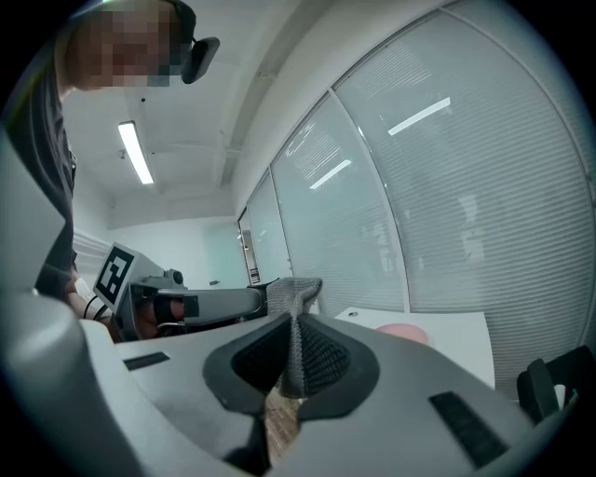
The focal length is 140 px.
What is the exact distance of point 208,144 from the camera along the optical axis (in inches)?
75.06

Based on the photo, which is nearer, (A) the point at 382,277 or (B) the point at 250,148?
(A) the point at 382,277

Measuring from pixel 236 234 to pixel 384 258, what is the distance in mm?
2813

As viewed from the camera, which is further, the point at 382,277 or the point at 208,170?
the point at 208,170

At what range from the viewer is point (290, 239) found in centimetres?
138.2

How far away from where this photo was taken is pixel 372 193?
0.713m

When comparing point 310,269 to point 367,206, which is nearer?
point 367,206

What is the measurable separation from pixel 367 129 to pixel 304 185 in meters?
0.632

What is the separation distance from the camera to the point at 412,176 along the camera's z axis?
1.729ft

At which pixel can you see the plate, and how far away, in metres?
(402,331), 0.444 metres

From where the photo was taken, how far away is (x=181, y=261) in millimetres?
2169

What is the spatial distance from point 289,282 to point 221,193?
11.305ft

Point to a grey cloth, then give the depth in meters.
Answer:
(294, 296), 0.113 meters

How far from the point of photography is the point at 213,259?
8.204ft

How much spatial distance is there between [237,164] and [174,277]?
3004 mm

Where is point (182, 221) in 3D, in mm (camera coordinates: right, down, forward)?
(-2317, -382, 2320)

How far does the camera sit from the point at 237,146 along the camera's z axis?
2.189m

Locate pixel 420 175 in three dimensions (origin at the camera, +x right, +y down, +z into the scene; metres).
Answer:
(0.560, -0.299, 0.495)

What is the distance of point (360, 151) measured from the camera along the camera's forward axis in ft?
2.334
